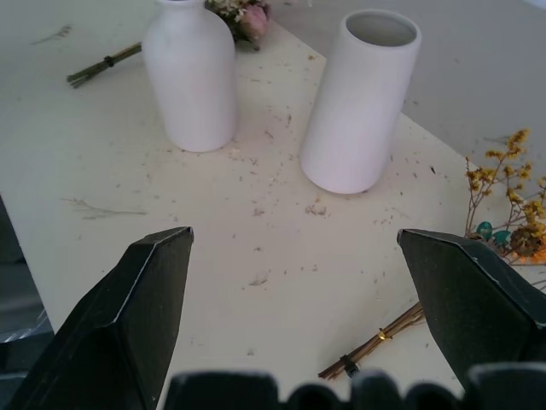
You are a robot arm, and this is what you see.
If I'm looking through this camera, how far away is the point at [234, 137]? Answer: 36.5 centimeters.
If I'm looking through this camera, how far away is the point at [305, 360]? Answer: 24.4 centimeters.
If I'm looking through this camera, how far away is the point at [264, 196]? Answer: 32.4 centimeters.
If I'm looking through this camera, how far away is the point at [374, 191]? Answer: 33.5 centimeters.
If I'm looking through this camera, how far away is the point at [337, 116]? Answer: 26.4 centimeters.
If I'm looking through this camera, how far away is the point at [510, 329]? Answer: 6.2 centimeters.
